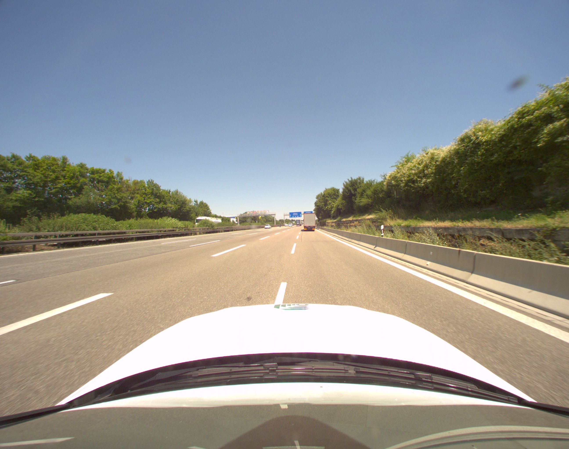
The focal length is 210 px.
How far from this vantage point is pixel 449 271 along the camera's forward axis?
617 cm

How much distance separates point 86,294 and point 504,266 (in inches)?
368

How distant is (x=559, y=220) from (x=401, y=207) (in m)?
10.3

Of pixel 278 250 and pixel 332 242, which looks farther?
pixel 332 242

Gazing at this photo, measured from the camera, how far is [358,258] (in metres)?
9.53

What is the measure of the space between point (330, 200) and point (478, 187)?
47173 millimetres

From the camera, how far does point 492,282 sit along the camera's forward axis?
15.7 ft

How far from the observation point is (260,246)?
15.5 metres

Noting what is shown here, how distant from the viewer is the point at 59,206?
3605 centimetres

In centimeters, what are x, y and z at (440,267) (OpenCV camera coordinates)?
(471, 136, 661)

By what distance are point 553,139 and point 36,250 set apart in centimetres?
2471

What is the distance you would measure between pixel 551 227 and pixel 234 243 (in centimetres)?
1684

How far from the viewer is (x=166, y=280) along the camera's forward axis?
6.00 metres

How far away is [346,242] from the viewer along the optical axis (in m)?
17.8

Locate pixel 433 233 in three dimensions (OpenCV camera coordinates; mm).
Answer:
(5798, 416, 8498)

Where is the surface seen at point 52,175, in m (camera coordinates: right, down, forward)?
(-38.30, -7.68, 34.59)

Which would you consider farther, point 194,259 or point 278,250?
point 278,250

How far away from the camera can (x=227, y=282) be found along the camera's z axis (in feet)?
19.6

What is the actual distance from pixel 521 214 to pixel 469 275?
144 inches

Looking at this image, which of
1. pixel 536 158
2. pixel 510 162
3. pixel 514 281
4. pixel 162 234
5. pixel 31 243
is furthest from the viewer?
pixel 162 234

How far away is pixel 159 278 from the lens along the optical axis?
6364 millimetres

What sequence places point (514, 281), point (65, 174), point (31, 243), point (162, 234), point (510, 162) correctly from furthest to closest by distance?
1. point (65, 174)
2. point (162, 234)
3. point (31, 243)
4. point (510, 162)
5. point (514, 281)
